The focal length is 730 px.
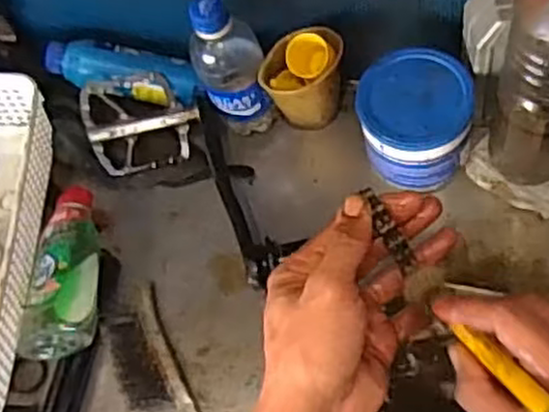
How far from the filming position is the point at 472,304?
39.0 centimetres

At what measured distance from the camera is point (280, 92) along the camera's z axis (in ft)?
2.26

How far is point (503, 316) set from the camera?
14.65 inches

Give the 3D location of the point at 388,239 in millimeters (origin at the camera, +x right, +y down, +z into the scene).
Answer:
(69, 20, 439)

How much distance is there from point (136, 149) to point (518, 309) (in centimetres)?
48.3

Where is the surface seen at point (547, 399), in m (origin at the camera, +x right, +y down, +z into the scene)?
(0.135, 0.096, 0.348)

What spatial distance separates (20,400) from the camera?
69.1cm

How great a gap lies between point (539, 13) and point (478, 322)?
235 millimetres

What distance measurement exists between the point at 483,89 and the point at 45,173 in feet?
1.41

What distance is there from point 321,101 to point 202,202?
5.97 inches

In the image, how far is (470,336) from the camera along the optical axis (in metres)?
0.40

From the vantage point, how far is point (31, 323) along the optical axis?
66.7 centimetres

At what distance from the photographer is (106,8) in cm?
70.8

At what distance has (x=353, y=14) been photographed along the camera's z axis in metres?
0.67

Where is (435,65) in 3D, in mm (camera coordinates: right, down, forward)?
(140, -122, 623)

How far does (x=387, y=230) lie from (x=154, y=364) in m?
0.30

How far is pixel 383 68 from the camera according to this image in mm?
630

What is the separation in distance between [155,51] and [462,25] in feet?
0.98
